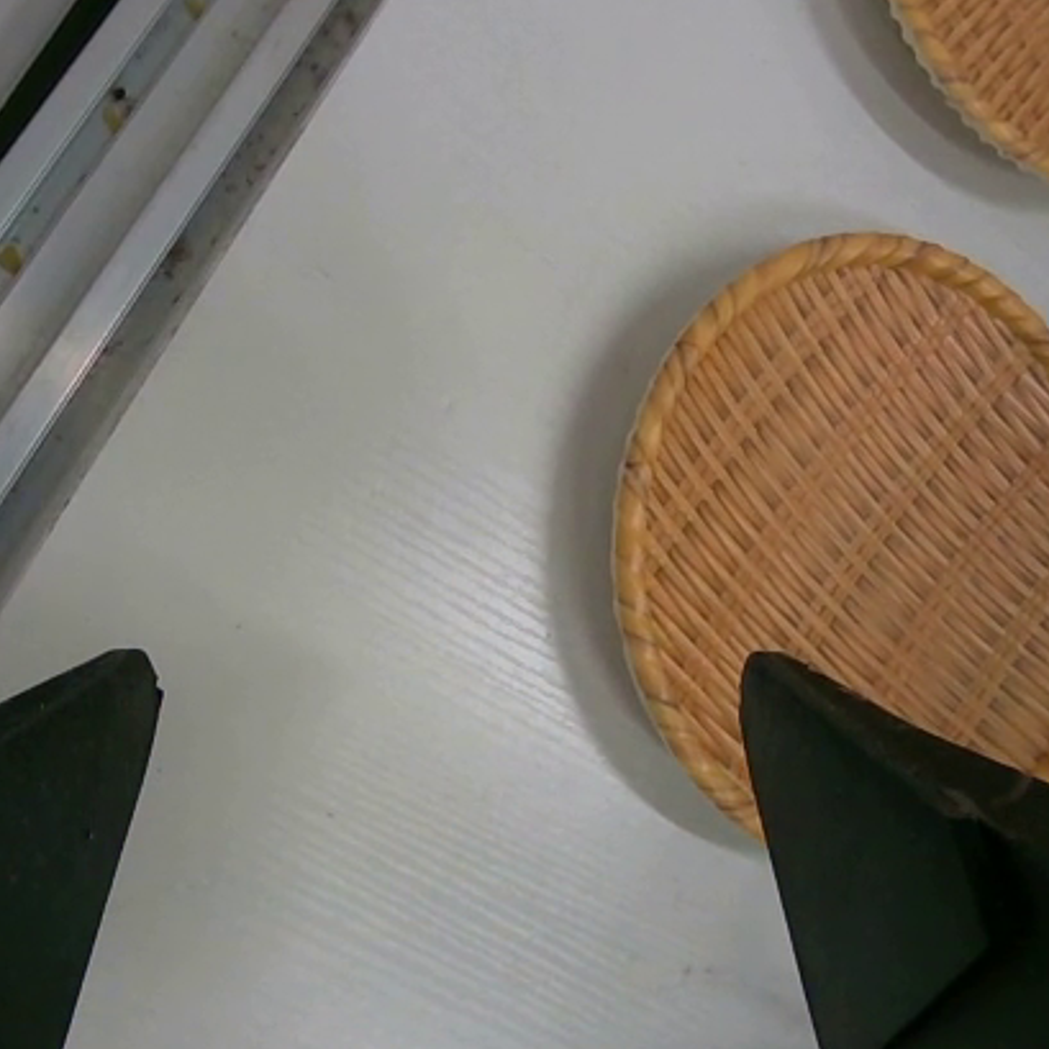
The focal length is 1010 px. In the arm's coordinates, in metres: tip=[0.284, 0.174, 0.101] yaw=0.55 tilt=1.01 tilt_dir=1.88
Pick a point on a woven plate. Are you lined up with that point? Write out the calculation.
Woven plate: pixel (870, 480)
Going straight down, the gripper lands at: (336, 665)
Offset right in the image ≈ 0.149 m
Offset up in the image ≈ 0.050 m
Image right, in the arm's axes = (cos(yaw), sin(yaw)) = (cos(0.55), sin(0.55)) = (0.853, 0.523)
Image up, in the arm's axes = (-sin(yaw), cos(yaw)) = (-0.523, 0.853)
Move = offset right * image right + offset up * image up = 0.149 * (0.853, 0.523) + 0.050 * (-0.523, 0.853) = (0.101, 0.121) m
Target = tip + move = (0.284, 0.174) + (0.101, 0.121) = (0.385, 0.295) m
Distance to move = sqrt(0.101^2 + 0.121^2) = 0.158 m
Lined up (within 0.02 m)? 0.158 >= 0.02, so no
